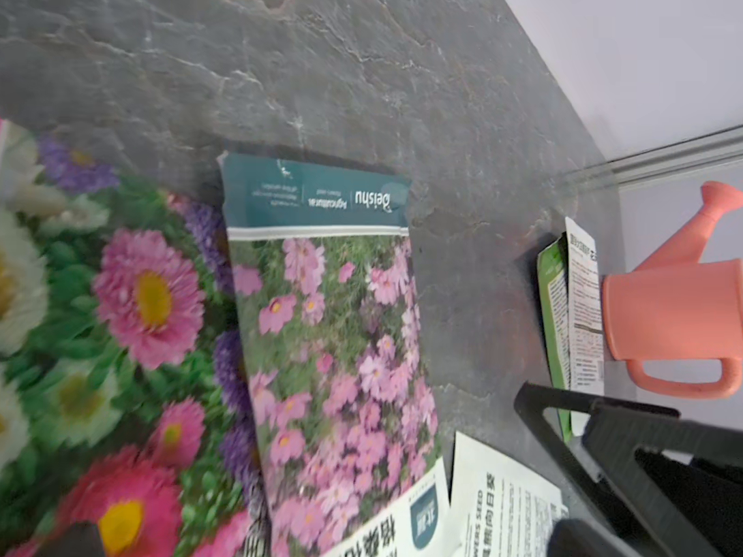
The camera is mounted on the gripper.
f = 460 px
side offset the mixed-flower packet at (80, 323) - left: 6.1 centimeters
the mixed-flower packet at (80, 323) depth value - 11.9 centimeters
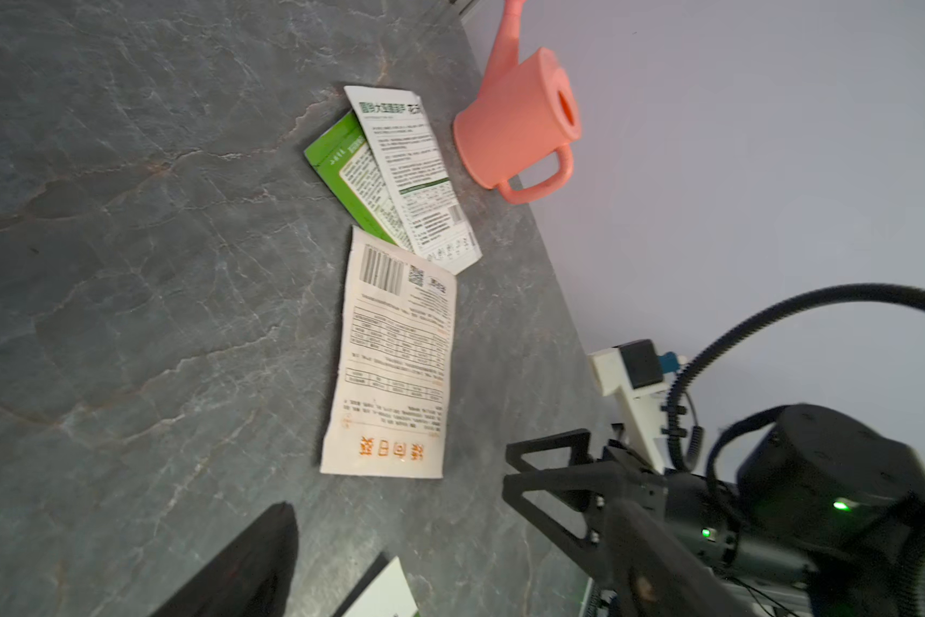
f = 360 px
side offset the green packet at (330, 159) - left: 8.8 centimeters
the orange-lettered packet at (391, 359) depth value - 28.6 centimeters
